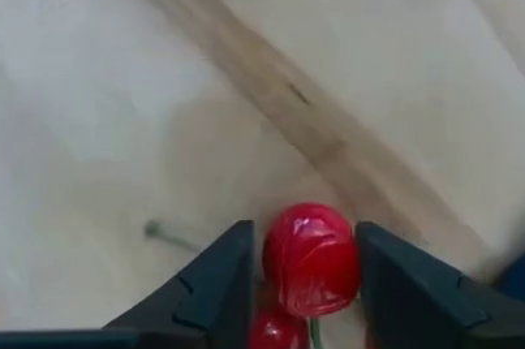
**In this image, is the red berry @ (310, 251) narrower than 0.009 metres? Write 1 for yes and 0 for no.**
0

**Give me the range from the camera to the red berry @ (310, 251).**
I'd say 0.096 metres.

